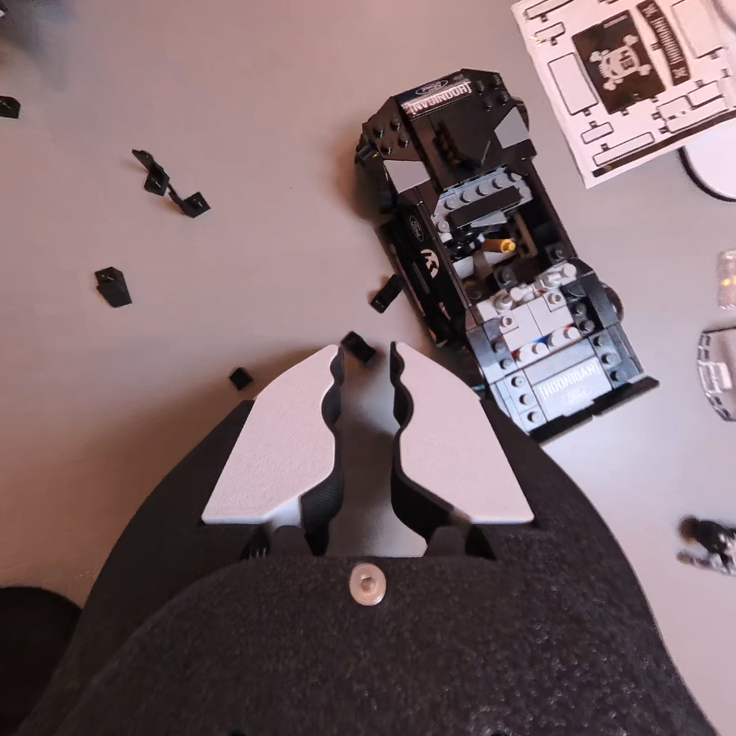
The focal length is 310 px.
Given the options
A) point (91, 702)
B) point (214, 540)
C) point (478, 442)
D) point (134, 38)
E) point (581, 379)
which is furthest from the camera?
point (134, 38)

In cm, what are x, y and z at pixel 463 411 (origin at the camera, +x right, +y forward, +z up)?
(2.8, 9.0, -1.3)

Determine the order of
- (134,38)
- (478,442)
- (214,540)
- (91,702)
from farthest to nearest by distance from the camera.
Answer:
(134,38) → (478,442) → (214,540) → (91,702)

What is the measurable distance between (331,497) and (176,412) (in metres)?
0.11

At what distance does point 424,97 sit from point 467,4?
0.09 meters

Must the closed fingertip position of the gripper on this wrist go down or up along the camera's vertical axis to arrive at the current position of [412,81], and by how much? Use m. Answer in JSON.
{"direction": "up", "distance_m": 0.142}

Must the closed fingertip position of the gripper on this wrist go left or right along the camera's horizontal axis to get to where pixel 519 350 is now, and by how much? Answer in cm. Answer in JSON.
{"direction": "right", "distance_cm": 6.5}

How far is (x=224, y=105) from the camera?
15.5 cm

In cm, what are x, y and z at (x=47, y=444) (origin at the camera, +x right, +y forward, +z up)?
(-14.7, 14.1, -3.5)

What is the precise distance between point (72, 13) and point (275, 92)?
10.5 cm

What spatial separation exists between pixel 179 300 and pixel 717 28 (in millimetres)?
308

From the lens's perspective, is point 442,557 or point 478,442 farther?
point 478,442

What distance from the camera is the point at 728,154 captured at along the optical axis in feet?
0.55

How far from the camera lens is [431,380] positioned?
10.4cm

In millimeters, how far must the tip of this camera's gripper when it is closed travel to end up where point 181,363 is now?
89

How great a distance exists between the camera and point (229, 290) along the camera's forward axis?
150mm

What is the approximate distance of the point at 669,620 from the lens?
0.507ft

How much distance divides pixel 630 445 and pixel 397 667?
17.5 cm

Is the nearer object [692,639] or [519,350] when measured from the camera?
[519,350]

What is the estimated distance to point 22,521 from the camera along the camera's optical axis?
0.456 ft

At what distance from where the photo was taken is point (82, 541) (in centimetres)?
14.0

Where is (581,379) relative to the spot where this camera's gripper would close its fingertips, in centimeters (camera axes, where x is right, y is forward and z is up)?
(9.0, -1.4, -1.3)

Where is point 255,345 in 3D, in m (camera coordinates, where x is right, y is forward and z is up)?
(-0.055, 0.150, 0.011)

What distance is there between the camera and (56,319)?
14.5 cm

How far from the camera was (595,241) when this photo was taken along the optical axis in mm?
163

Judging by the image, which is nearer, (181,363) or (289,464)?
(289,464)

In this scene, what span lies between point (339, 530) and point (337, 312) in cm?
10.5
